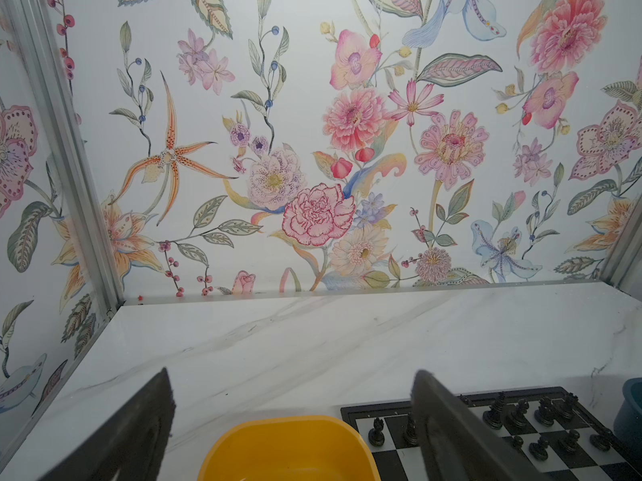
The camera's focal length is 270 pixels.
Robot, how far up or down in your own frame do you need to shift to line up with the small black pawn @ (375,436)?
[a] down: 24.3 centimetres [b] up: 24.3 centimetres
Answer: [a]
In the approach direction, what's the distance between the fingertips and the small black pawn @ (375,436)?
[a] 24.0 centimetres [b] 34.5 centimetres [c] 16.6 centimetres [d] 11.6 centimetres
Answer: [d]
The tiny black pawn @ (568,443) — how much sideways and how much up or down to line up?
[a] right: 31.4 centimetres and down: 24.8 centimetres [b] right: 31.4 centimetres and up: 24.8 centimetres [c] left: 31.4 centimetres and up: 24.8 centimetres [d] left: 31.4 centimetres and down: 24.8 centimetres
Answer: [a]
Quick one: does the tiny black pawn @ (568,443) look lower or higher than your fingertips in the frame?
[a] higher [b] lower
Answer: [b]
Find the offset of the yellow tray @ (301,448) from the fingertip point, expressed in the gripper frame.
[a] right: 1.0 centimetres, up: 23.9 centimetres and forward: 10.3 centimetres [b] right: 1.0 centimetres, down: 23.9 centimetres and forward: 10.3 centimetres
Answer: [b]
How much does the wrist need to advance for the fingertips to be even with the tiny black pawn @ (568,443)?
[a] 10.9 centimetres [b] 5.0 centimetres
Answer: [a]
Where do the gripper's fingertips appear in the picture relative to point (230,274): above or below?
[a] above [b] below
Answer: [b]
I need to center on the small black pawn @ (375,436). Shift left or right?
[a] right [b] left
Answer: [a]
